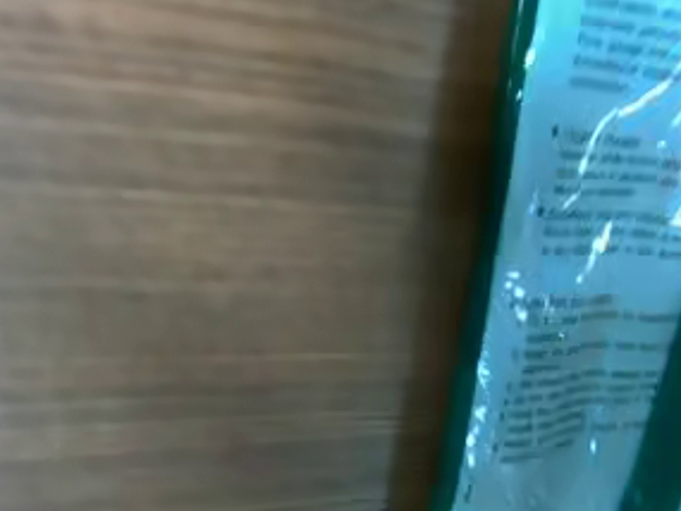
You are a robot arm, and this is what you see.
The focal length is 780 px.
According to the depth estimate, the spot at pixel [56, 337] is 14.1 cm from the camera.
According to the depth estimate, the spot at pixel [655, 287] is 16.2 cm from the camera.
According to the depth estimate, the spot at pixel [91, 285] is 14.0 cm from the camera.
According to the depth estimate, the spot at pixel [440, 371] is 16.6 cm from the camera.
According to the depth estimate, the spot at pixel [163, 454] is 15.3 cm from the camera.
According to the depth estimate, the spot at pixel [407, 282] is 15.7 cm from the camera.
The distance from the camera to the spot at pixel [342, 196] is 14.7 cm.
